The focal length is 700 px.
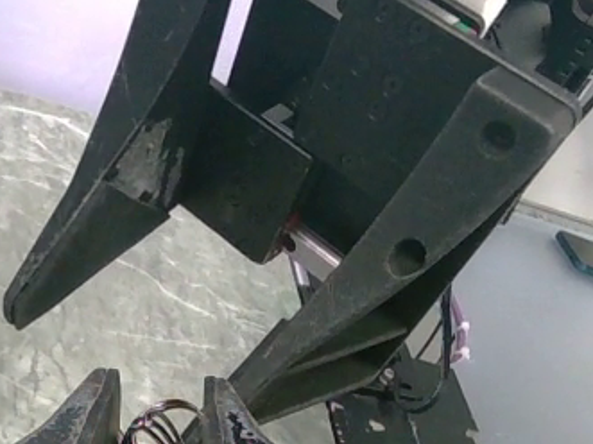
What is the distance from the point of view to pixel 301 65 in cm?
21.0

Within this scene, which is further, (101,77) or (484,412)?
(101,77)

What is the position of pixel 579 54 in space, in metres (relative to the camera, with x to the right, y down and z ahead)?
(0.105, -0.062, 0.289)

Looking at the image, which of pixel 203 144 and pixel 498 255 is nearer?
pixel 203 144

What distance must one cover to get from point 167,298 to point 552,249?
1.771ft

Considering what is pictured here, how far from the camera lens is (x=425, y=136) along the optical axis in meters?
0.18

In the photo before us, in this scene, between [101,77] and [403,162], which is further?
[101,77]

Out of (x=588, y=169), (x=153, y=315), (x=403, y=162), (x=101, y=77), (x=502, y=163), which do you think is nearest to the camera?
(x=502, y=163)

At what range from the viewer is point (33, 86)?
738mm

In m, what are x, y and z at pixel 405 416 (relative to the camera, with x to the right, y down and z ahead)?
(0.079, 0.141, 0.509)

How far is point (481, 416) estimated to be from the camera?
0.55m

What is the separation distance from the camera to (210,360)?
47.5cm

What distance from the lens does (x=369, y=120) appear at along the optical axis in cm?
19.0

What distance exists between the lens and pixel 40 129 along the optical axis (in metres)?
0.64

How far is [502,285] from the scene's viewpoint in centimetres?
74.9

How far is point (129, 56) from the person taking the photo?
190 millimetres

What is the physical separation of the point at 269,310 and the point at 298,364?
370 mm

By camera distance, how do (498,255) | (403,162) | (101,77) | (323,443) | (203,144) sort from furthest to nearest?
(498,255)
(101,77)
(323,443)
(203,144)
(403,162)

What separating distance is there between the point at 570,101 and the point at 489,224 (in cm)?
3.3

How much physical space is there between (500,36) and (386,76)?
80mm

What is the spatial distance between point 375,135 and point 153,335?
32.1cm

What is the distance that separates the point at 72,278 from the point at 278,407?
71 millimetres

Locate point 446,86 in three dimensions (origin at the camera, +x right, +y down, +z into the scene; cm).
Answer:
(3.5, -3.1, 17.7)
